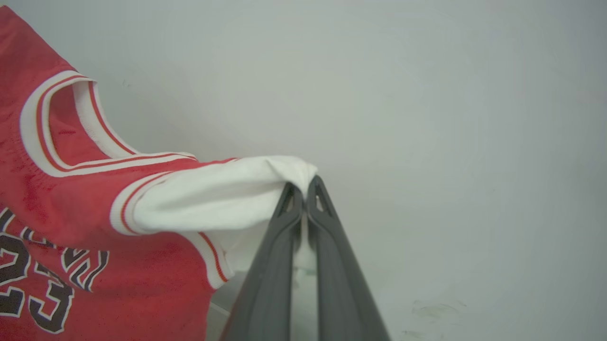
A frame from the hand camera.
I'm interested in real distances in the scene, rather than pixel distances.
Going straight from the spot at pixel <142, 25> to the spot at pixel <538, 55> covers 55.5 cm.
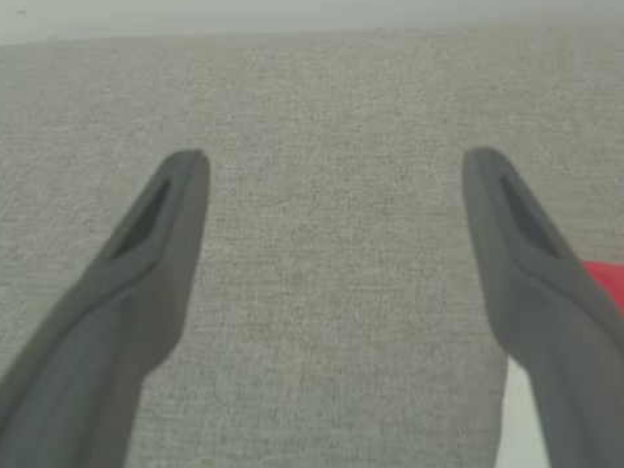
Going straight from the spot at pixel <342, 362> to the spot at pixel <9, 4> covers 57.4 cm.
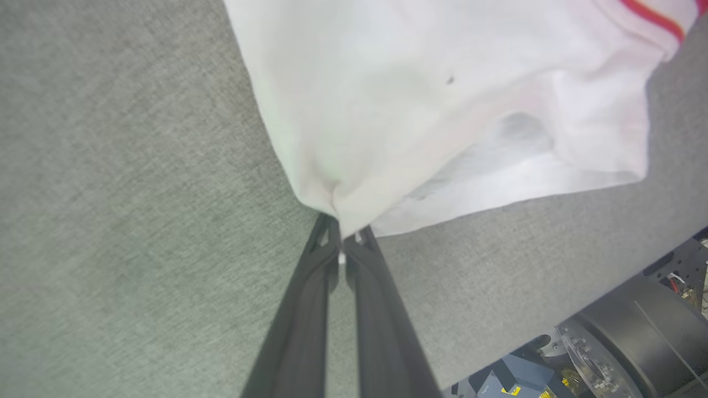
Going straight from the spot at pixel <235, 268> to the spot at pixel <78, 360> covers 9.6 cm.
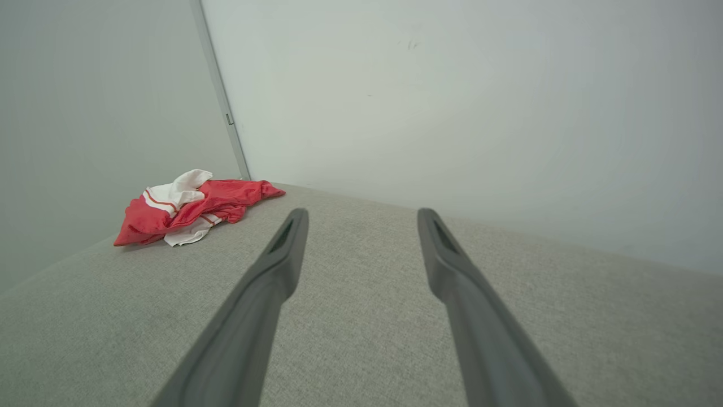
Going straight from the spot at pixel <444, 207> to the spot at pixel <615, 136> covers 32.0 cm.
